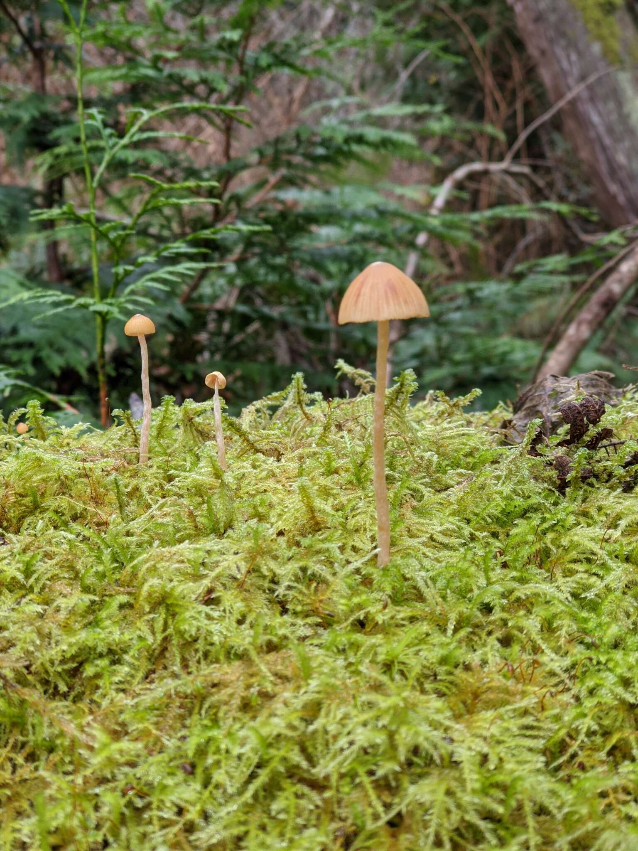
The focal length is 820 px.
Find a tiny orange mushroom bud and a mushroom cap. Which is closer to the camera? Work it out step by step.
Tiny orange mushroom bud: at (139, 332), depth ≈ 22.8 cm
Mushroom cap: at (382, 296), depth ≈ 16.6 cm
Compare the depths: 16.6 < 22.8
Closer to the camera: mushroom cap
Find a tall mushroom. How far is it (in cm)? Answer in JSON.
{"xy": [379, 309], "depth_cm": 16.6}
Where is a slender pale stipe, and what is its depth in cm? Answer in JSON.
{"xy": [381, 447], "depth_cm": 18.1}
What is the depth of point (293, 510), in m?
0.197
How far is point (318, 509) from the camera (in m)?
0.198
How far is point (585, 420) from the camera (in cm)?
21.7
